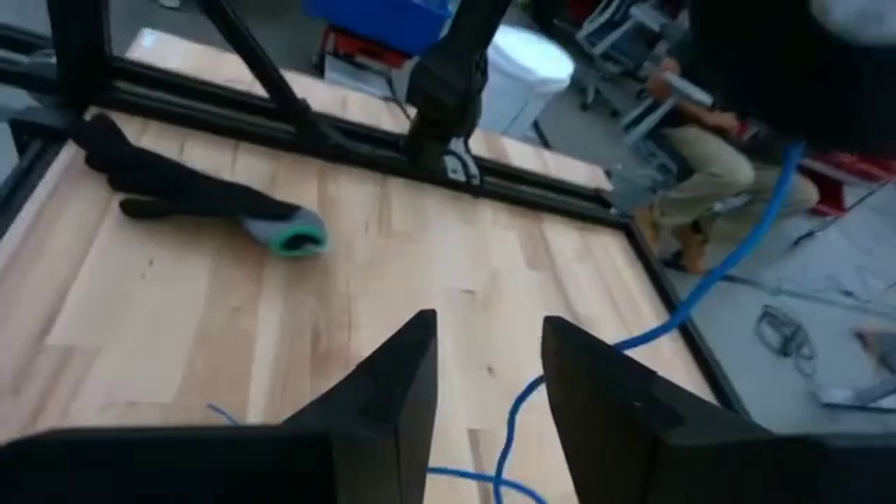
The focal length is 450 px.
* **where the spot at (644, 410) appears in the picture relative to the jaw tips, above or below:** Below.
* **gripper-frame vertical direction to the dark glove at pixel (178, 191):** Down.
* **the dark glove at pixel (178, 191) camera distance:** 39.9 centimetres.
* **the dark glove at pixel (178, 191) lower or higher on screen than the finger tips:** Higher.
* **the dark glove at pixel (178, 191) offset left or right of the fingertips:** Left: 25.2 centimetres.
